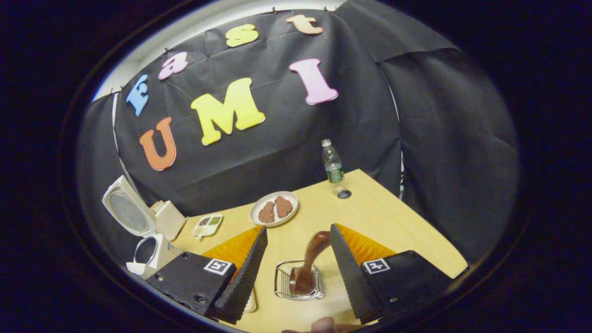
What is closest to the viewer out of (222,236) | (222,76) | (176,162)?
(222,236)

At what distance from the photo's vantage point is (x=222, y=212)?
0.654 m

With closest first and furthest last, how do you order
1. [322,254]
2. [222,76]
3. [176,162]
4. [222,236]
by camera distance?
[322,254]
[222,236]
[222,76]
[176,162]

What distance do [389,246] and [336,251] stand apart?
0.848 ft

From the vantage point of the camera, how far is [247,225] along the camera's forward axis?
505mm

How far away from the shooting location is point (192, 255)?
0.062 m

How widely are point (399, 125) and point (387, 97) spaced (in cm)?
19.9

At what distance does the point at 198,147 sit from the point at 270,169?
419 millimetres

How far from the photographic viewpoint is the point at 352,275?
0.068 meters

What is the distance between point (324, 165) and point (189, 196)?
77.8 cm

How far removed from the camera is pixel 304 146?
706mm

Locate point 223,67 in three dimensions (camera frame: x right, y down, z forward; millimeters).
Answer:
(-405, -641, 551)

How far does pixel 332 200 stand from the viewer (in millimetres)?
507

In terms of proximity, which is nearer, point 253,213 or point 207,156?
point 253,213

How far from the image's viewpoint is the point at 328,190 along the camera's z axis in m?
0.571

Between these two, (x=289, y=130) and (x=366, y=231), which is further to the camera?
(x=289, y=130)

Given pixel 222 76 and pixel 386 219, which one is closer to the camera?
pixel 386 219

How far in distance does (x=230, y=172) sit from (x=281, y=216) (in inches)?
15.42

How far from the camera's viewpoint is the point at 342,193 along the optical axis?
1.695 feet

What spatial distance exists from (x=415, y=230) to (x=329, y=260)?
23.3 cm

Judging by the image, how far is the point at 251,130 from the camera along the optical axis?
0.669 meters

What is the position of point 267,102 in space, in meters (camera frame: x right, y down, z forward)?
(-0.142, -0.367, 0.643)

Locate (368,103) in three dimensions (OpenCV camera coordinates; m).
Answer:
(0.386, -0.399, 0.656)
